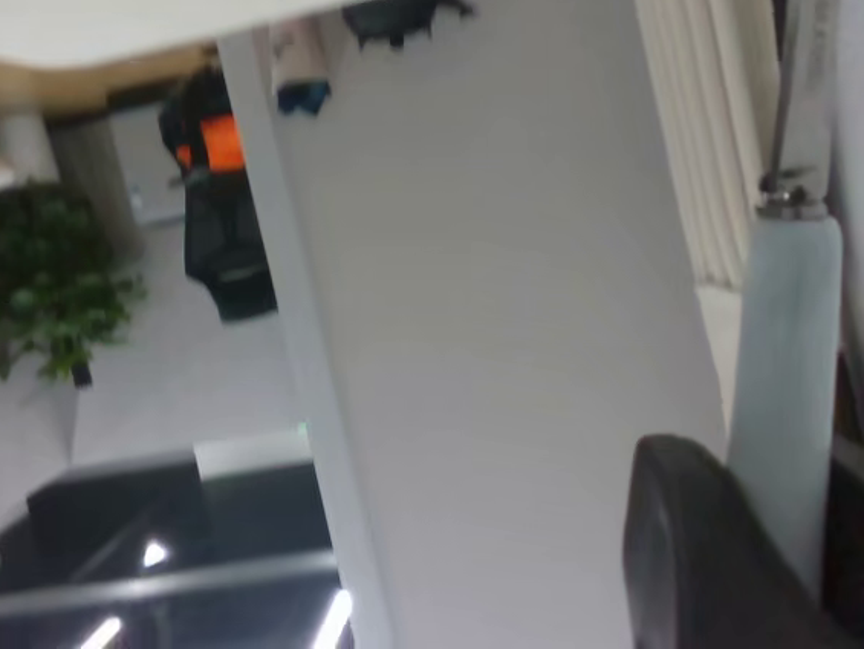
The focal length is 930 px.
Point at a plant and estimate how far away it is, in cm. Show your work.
Pixel: (54, 300)
Edges: (20, 189), (83, 366)
Apparent size = √((83 - 20)² + (366 - 189)²) = 188 px
True size ≈ 100.9 cm
Distance = focal length · true size / apparent size = 930 · 100.9 / 188 = 499.1 cm
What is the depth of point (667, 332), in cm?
151.1
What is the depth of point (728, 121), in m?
1.115
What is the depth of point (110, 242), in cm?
503.5
